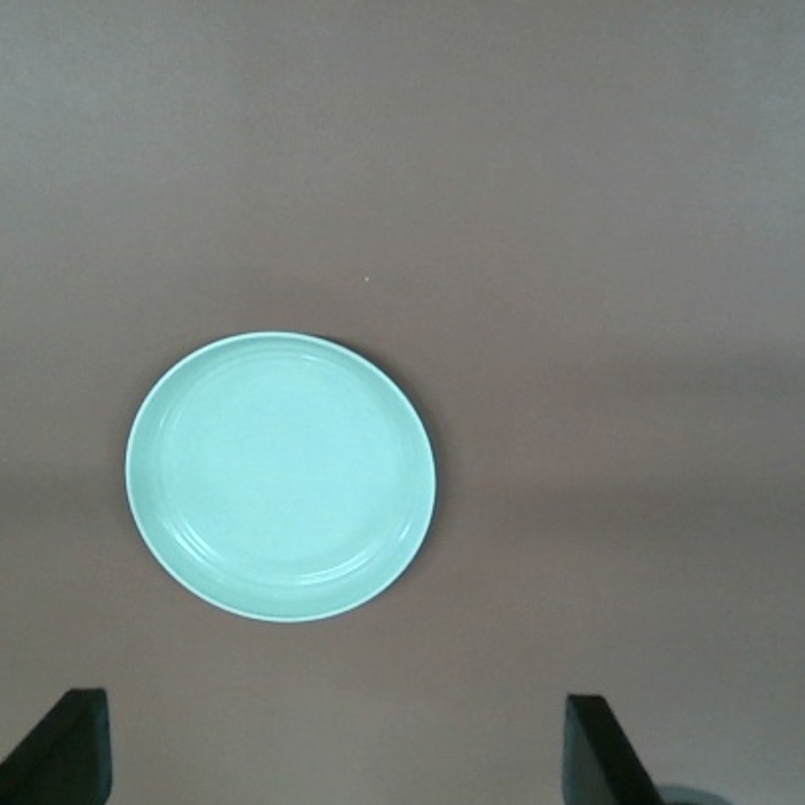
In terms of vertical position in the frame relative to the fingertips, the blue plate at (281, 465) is further up.
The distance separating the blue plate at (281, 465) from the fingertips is 36 centimetres.
